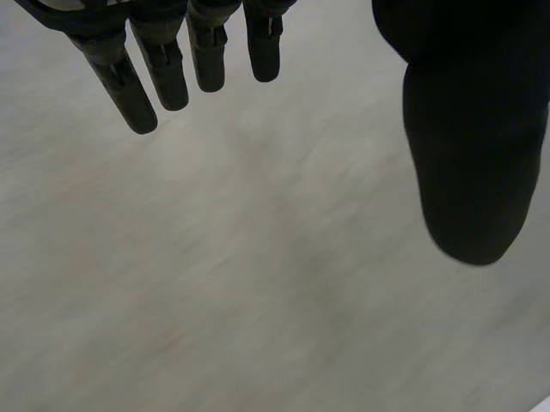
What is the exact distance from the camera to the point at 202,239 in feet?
2.026

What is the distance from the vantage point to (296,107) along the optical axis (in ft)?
2.504

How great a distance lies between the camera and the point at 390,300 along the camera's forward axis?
2.186 ft

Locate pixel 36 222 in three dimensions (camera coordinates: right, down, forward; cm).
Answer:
(-40.1, 2.3, 56.0)

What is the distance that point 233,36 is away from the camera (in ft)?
2.559

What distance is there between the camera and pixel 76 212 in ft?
1.902

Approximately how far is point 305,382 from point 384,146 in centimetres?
53.3

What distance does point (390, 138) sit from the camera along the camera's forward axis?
79.9cm

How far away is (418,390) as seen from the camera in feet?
2.043

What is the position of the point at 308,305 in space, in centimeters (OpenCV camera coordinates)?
(6.2, 17.9, 62.7)

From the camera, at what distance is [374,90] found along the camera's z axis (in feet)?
2.748

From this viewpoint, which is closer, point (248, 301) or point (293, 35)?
point (248, 301)

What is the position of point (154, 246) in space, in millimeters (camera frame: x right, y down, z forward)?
(-214, 67, 594)

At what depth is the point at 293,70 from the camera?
0.795m

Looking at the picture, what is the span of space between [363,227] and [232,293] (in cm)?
30.4

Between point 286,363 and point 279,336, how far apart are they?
0.150 feet

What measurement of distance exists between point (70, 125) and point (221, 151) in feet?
0.923

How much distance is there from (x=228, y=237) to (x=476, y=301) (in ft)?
1.774

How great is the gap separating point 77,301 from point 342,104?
0.674 meters

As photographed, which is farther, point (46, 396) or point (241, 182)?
point (241, 182)
